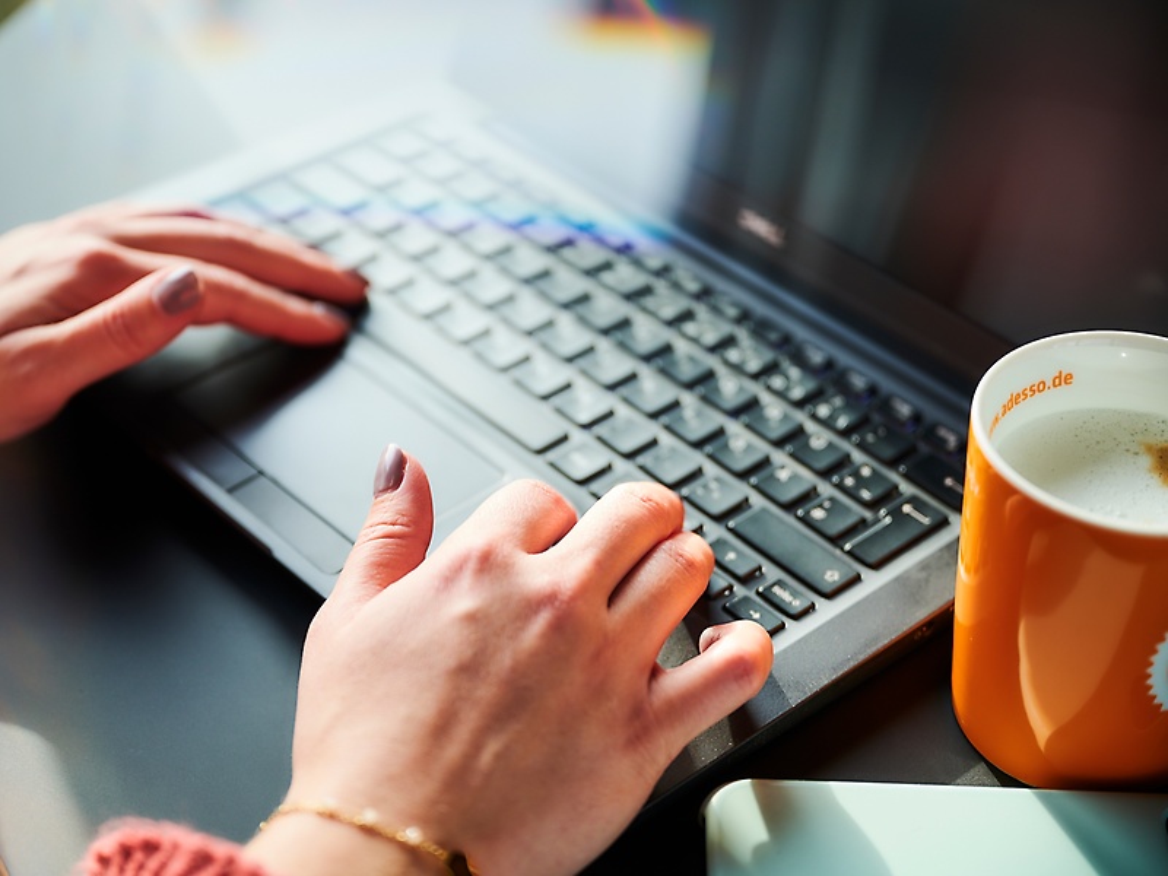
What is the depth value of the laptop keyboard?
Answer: 22.7 inches
